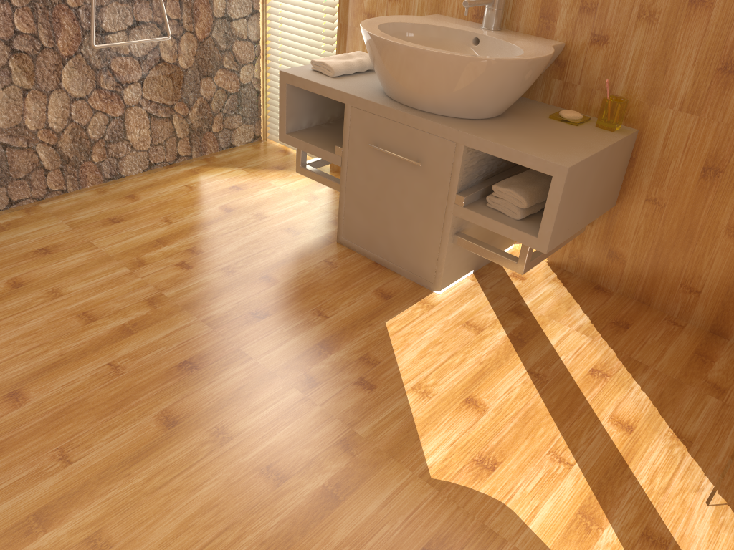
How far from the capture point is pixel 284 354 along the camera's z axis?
1827 mm

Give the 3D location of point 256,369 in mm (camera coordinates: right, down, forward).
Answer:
(-307, 263, 1760)

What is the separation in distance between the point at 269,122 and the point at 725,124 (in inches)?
82.1

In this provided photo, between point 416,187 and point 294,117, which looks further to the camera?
point 294,117

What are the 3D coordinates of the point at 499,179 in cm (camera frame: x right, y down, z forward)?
(43, -31, 208)

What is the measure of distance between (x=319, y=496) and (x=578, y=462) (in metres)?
0.65

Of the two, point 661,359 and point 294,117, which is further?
point 294,117

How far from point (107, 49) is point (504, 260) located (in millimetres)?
1709

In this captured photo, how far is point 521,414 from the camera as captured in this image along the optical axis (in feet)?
5.55

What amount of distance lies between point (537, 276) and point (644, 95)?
700 millimetres

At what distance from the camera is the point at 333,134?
2.42m

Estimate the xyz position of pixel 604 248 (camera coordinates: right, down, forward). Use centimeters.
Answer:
(84, -9, 223)

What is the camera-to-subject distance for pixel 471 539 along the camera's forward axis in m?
1.35

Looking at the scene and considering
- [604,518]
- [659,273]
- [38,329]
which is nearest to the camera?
[604,518]

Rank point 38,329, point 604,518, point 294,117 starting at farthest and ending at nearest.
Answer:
point 294,117 > point 38,329 > point 604,518

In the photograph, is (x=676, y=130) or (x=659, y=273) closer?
(x=676, y=130)

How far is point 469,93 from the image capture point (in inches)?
73.9

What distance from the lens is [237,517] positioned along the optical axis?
53.4 inches

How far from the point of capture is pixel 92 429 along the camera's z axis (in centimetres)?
153

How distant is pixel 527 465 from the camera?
1544 mm

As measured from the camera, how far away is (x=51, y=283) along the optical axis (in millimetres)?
2036

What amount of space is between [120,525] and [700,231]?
182 cm

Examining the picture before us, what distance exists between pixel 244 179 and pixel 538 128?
1.39 m
